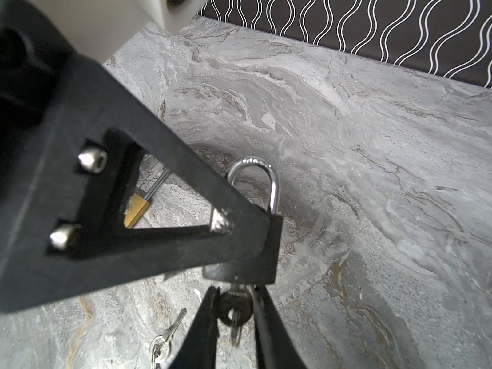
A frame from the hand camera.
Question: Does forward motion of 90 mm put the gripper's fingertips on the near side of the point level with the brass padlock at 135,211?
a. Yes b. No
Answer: a.

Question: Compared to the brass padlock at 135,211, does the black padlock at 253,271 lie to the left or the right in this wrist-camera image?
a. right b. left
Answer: a.

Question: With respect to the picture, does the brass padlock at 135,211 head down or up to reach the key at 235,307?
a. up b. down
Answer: b.

